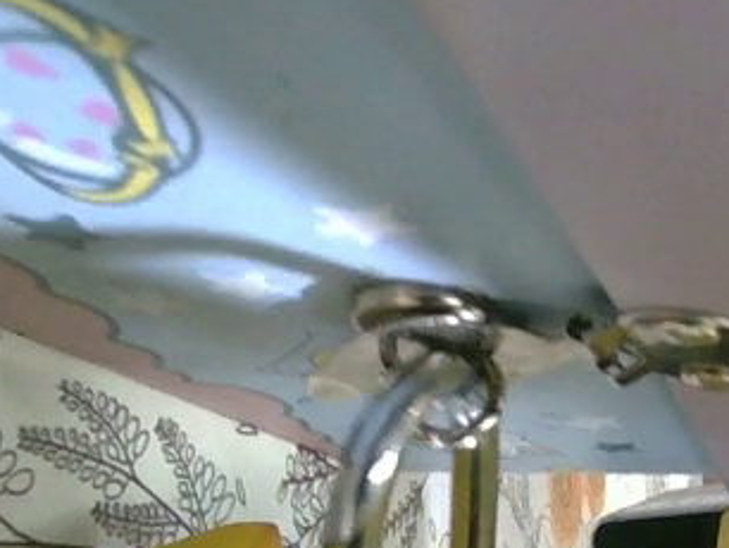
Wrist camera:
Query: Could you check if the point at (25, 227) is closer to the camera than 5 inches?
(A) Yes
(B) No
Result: A
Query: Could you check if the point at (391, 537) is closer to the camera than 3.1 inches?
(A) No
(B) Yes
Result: A
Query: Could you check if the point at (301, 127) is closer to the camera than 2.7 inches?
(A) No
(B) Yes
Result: B
